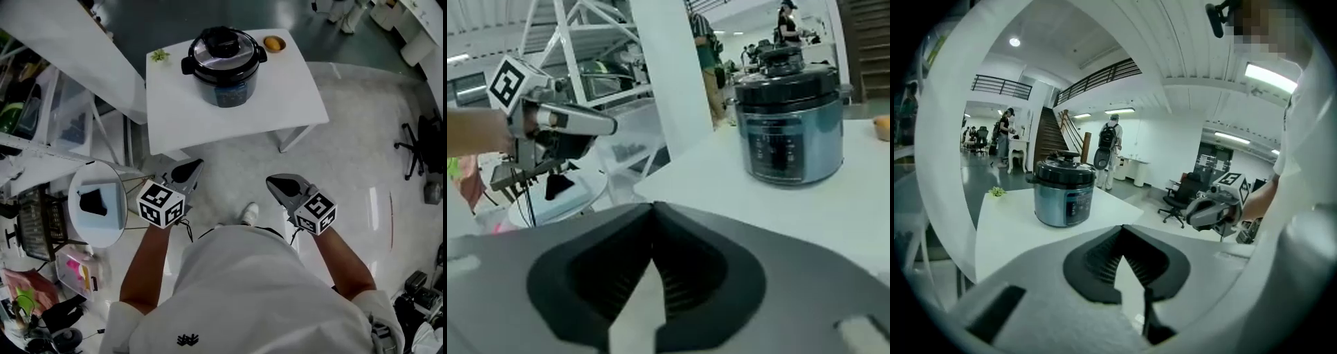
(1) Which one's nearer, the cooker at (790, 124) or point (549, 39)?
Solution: The cooker at (790, 124)
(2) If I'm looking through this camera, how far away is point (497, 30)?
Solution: Approx. 2.27 m
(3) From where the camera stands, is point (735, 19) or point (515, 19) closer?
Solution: Point (515, 19)
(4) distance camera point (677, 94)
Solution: Approx. 1.05 m
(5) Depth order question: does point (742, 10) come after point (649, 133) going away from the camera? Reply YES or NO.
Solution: YES
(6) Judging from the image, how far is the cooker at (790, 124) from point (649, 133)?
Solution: Approx. 1.05 m
